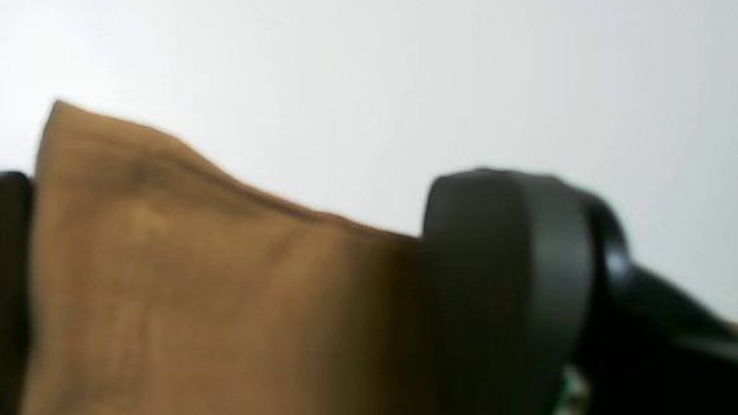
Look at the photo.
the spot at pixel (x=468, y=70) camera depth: 13.2cm
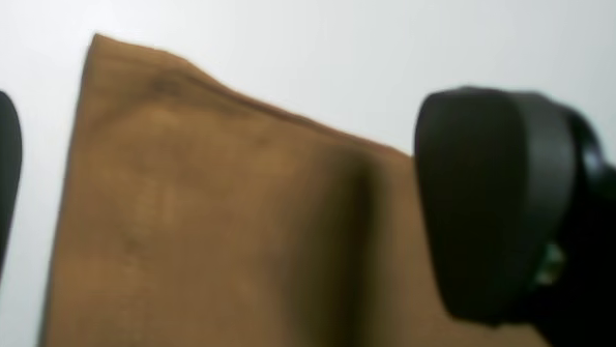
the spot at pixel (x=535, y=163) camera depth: 7.0cm
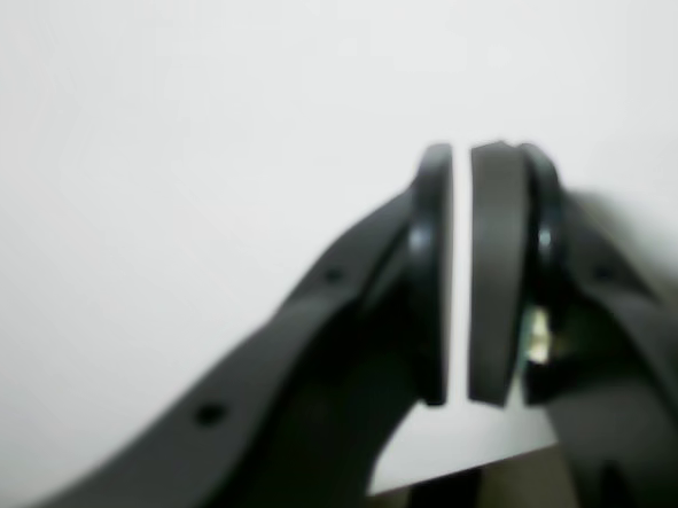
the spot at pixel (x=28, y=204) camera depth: 22.5cm
